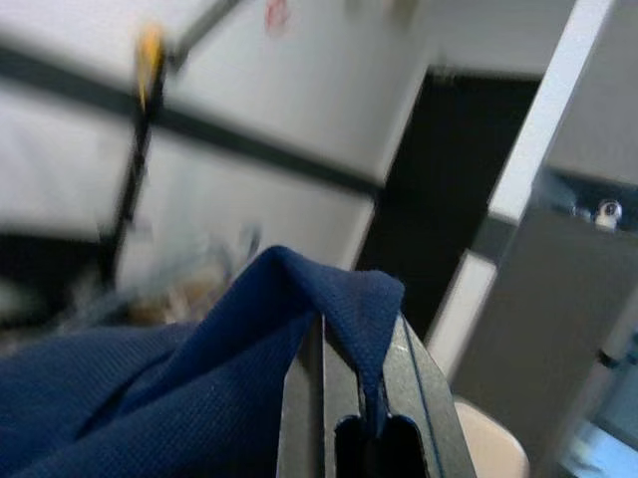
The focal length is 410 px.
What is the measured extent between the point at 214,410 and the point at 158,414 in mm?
12

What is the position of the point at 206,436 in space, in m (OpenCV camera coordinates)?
(-0.023, 0.041, 0.082)

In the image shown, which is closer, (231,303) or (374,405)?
(374,405)

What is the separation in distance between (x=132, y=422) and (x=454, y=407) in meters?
0.064

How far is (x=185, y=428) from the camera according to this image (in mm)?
82

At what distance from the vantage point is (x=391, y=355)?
0.076 metres

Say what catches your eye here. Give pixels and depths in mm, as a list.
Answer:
- navy blue garment (200,367): 99 mm

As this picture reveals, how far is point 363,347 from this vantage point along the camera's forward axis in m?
0.075

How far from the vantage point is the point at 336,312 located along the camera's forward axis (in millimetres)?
81

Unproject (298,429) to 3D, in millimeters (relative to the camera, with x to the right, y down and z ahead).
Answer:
(-3, 31, 65)

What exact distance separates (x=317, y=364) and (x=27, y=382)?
3.75 inches

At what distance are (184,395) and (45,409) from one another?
0.047 metres

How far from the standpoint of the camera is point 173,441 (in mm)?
80

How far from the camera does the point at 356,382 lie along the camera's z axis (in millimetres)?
72

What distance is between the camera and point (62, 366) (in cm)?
11.3

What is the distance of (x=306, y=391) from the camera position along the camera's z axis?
0.071m

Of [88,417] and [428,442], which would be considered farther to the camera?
[88,417]
